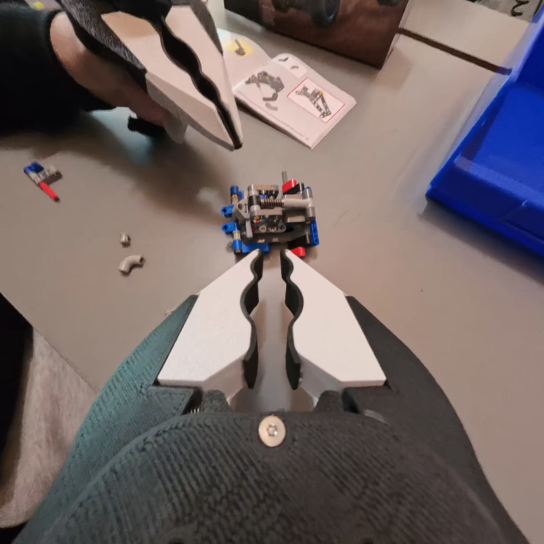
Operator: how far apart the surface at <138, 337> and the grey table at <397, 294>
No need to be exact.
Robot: Around 213 mm.
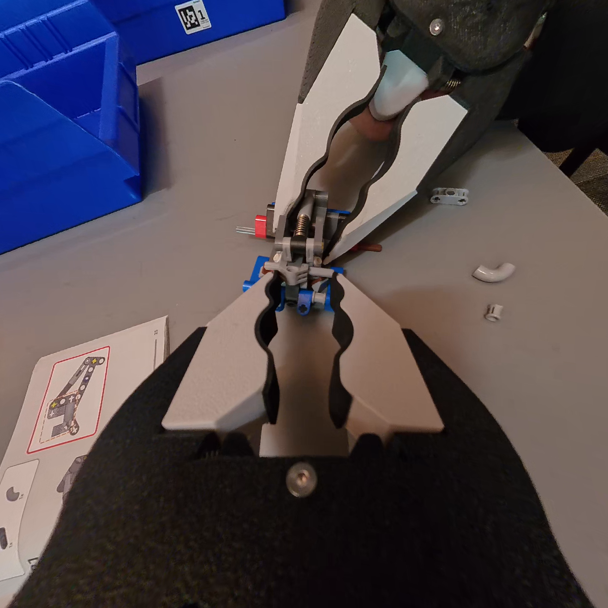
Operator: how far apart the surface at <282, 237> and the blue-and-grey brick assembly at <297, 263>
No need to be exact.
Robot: Around 16 mm.
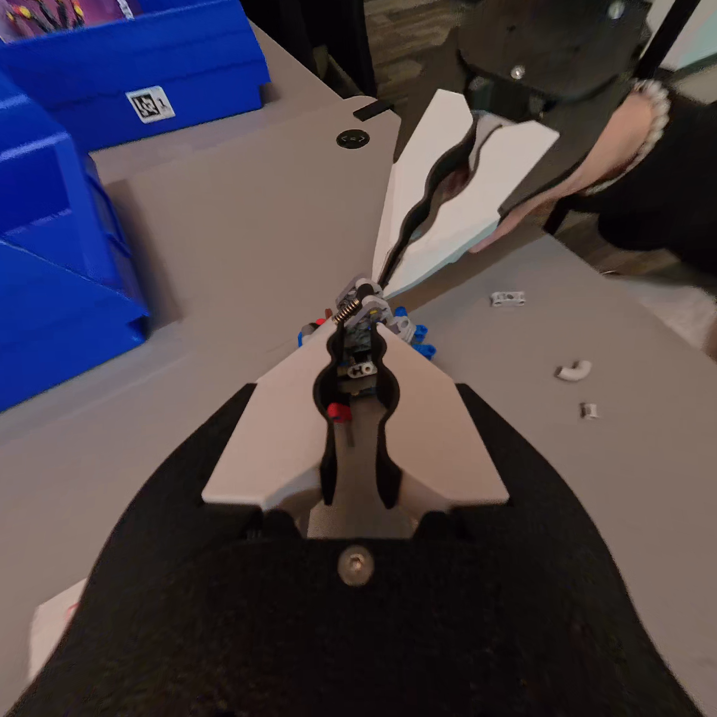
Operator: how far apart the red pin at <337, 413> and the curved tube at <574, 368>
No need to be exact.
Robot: Around 147 mm.
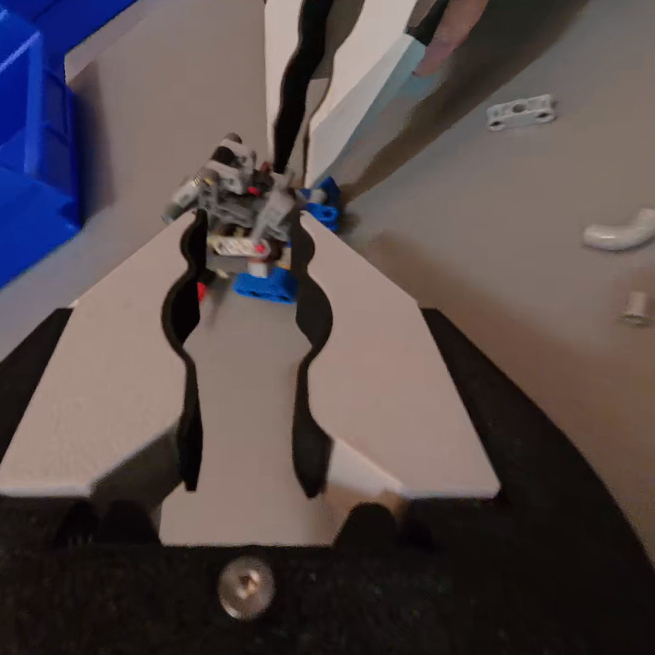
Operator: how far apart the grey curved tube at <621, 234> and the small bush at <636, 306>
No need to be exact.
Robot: Around 24 mm.
